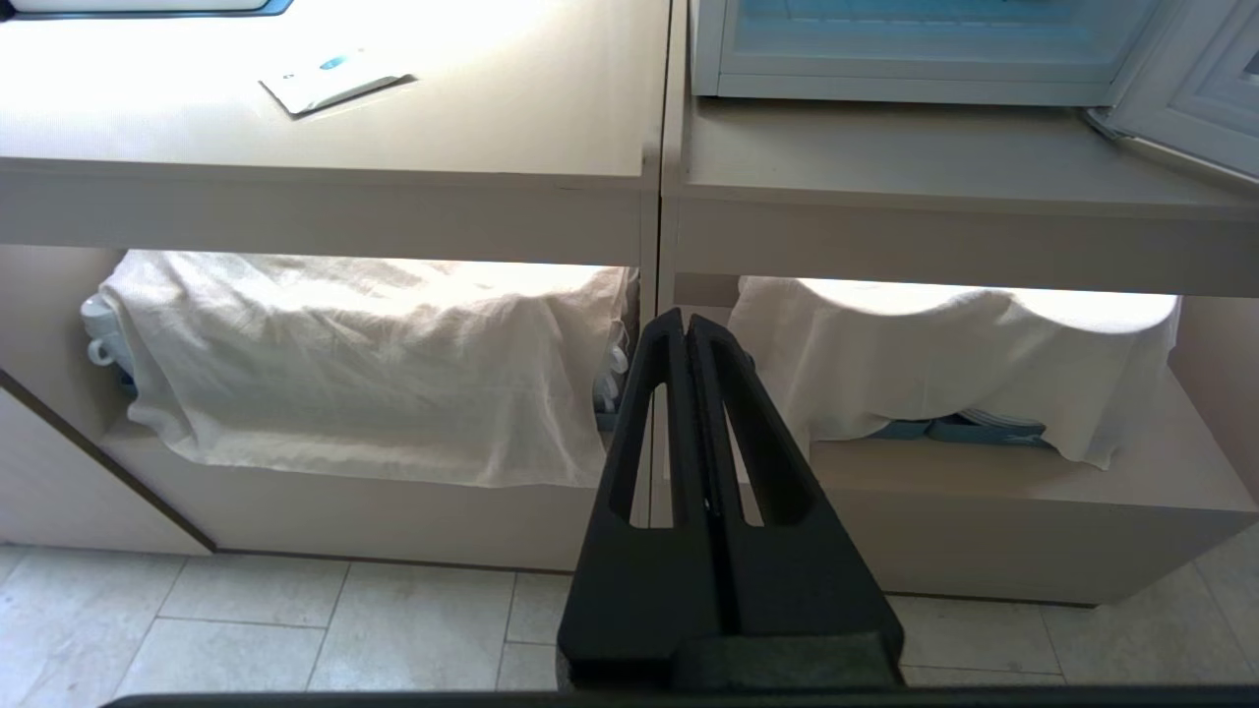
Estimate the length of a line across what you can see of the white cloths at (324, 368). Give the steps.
True span ≈ 73.4 cm
Edges: (92, 360), (609, 379)
Span in pixels = √((609 - 92)² + (379 - 360)²) = 517 px
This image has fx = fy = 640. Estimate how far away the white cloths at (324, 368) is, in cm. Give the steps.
Distance = focal length × true span / span in pixels = 640 × 73.4 / 517 = 90.9 cm
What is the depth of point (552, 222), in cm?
56.0
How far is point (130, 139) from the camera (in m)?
0.558
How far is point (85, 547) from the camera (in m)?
1.248
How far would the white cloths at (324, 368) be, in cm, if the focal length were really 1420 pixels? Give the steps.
Distance = focal length × true span / span in pixels = 1420 × 73.4 / 517 = 201.6 cm
